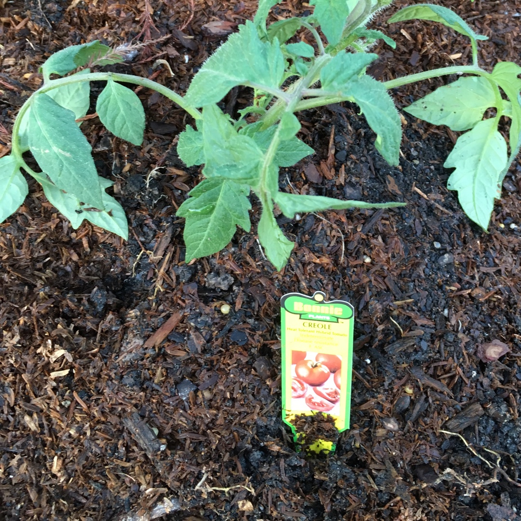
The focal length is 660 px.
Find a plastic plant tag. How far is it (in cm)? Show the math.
Pixel: (317, 362)
Edges: (315, 293), (318, 450)
Span in pixels = sqrt((318 - 315)^2 + (450 - 293)^2) = 157 px
Physical span ≈ 11.3 cm
Distance = focal length * physical span / span in pixels = 660 * 11.3 / 157 = 47.5 cm
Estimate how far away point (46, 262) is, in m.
0.50
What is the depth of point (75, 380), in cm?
49.2
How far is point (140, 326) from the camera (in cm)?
49.2
